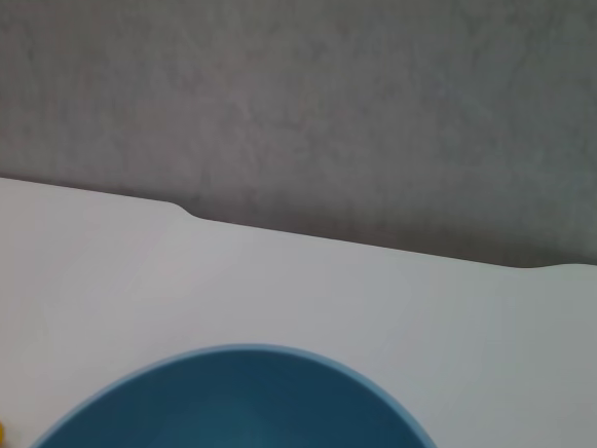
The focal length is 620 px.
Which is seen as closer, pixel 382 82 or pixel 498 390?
pixel 498 390

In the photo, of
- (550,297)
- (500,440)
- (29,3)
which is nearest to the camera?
(500,440)

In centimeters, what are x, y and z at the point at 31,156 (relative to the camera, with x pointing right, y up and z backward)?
(-32.0, 8.1, -75.4)

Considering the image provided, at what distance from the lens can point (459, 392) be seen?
413mm

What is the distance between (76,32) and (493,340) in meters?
0.502

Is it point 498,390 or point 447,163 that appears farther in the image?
point 447,163

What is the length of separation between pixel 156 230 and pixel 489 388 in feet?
1.203

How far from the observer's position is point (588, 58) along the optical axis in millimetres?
478

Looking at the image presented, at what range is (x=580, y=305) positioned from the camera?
0.500 meters

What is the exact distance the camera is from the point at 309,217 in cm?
65.0

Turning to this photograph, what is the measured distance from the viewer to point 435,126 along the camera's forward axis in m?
0.552

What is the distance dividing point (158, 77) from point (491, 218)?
1.170 feet

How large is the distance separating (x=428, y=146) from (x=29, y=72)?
1.460 ft

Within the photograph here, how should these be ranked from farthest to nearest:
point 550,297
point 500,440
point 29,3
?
point 29,3 → point 550,297 → point 500,440

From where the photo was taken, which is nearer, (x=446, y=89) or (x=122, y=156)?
(x=446, y=89)

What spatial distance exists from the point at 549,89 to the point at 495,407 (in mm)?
258

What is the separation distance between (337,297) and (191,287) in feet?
0.418

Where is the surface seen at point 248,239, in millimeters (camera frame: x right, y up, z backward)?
(-50, -16, -615)

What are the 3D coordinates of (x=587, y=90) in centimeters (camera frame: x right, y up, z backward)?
(22.7, 10.5, -49.1)

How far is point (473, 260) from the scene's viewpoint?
0.605 meters

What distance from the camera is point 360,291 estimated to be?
0.527 m

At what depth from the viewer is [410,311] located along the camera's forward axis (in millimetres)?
498

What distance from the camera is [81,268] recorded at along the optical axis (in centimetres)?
57.4
